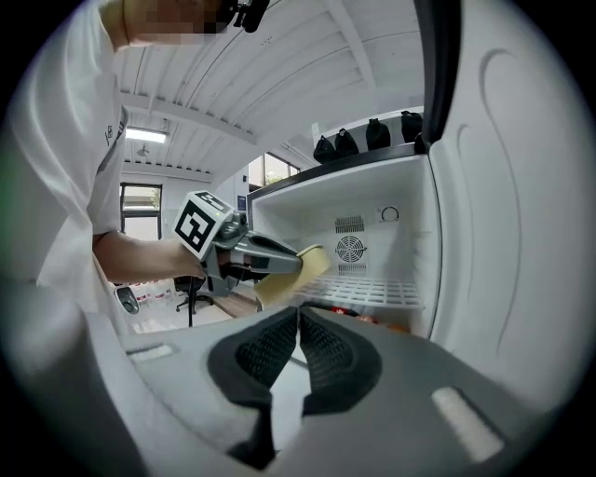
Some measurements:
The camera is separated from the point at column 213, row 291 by 19.9 cm.
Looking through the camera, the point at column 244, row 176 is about 410.4 cm away.
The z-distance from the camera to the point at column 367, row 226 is 38.9 cm.
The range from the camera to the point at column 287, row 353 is 8.5 cm.
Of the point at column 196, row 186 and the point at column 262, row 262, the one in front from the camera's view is the point at column 262, row 262.
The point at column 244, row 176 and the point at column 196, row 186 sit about 154.8 cm from each other.
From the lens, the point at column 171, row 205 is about 254.4 cm away.
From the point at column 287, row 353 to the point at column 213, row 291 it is 17.3 cm.
